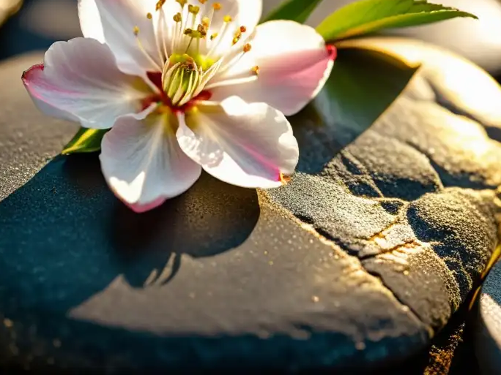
Please estimate how far the green leaf at (383, 17) lies from the cherry blossom flower at (182, 74). (Unit: meters) Digits only.
0.033
How far from the camera would you say the green leaf at (383, 17) is in meters? Digits only.
0.167
How far back from the lens is the spot at pixel (380, 47) in meters? Digits only.
0.178
Camera distance of the cherry blossom flower in meters? Digits only.
0.151
The white petal at (84, 84) and the spot at pixel (380, 47): distance in meters? Digits only.
0.050
